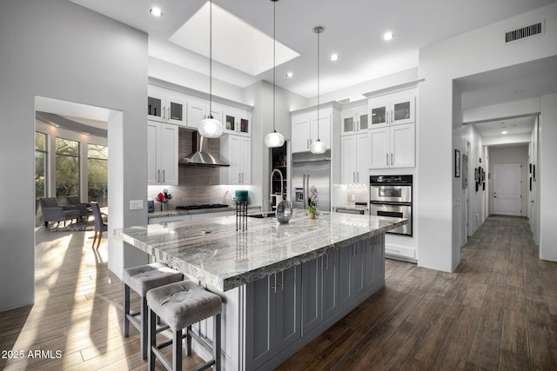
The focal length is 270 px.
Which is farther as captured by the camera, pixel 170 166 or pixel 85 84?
pixel 170 166

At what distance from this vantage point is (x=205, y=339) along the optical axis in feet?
6.59

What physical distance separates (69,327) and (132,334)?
65 cm

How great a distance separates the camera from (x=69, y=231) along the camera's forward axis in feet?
23.6

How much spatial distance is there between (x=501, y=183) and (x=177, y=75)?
41.2 feet

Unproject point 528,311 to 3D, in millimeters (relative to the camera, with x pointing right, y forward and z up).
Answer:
(2636, 2793, -1330)

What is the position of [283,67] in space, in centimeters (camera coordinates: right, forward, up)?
(9, 488, 218)

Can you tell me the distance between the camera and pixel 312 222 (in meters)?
2.90

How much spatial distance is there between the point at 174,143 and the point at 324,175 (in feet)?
9.62

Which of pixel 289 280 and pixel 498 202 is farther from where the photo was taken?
pixel 498 202

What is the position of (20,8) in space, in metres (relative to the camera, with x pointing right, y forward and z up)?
(-2.71, 2.79, 1.87)

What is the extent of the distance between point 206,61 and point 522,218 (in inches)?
465

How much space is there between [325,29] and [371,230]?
2.88 meters

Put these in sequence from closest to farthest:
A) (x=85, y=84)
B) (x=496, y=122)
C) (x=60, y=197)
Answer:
1. (x=85, y=84)
2. (x=496, y=122)
3. (x=60, y=197)

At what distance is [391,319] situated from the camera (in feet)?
8.59

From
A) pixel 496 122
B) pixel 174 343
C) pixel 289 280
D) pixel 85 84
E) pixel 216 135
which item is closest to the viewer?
pixel 174 343

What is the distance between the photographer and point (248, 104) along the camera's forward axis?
18.6 feet

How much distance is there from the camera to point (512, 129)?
7531 millimetres

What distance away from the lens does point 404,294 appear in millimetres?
3188

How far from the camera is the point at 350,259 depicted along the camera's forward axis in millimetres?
2752

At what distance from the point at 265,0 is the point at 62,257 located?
5328mm

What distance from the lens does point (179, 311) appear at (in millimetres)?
1526

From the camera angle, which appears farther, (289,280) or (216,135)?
(216,135)
